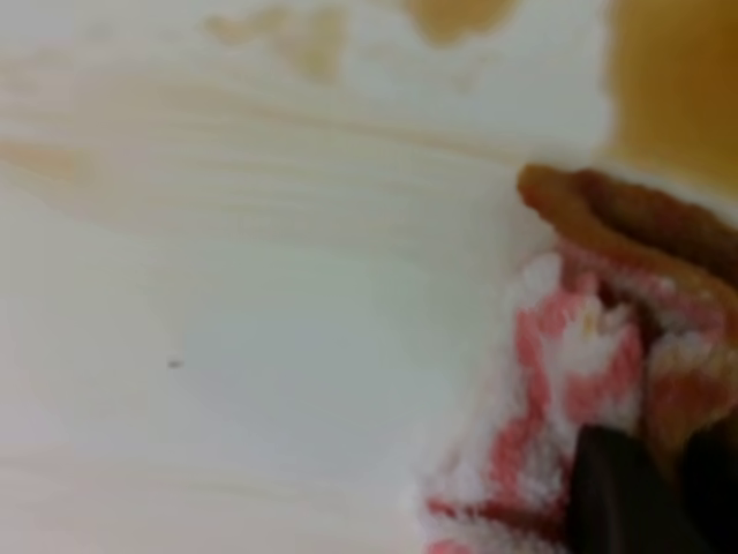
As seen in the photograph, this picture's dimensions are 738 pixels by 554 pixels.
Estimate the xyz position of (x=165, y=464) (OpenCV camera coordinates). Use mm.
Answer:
(-34, 30, 126)

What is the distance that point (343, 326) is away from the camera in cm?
12.6

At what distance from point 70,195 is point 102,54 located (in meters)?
0.025

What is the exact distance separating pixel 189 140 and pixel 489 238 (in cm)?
5.8

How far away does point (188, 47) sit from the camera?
0.123m

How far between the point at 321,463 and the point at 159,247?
0.048 metres

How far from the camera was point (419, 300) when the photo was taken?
131mm

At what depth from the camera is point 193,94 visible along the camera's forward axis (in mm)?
123

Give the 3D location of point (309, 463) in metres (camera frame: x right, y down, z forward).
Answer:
(-0.008, 0.030, 0.127)

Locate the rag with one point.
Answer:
(565, 382)

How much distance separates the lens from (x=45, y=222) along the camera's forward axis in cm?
12.3

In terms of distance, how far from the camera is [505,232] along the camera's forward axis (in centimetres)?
13.5

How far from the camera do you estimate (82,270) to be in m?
0.124

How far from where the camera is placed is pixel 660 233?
0.442 ft
